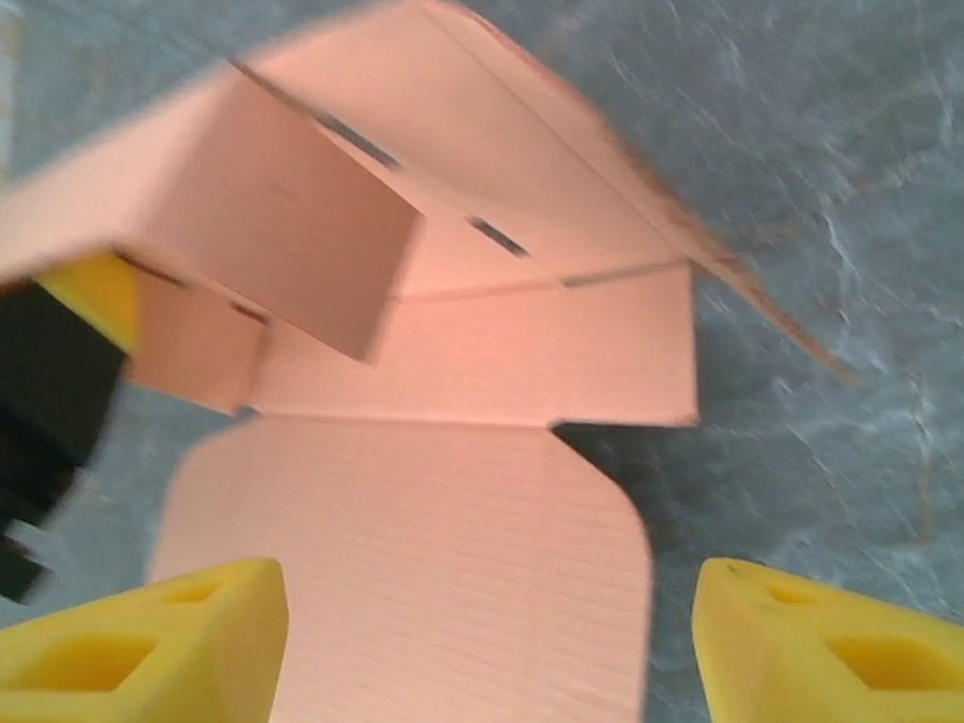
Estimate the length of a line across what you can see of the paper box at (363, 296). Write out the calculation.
True size ≈ 14.7 cm
Edge pixels: (208, 76), (642, 689)
Apparent size = √((642 - 208)² + (689 - 76)²) = 751 px
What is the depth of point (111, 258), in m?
0.224
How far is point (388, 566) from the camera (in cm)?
20.2
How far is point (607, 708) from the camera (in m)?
0.147
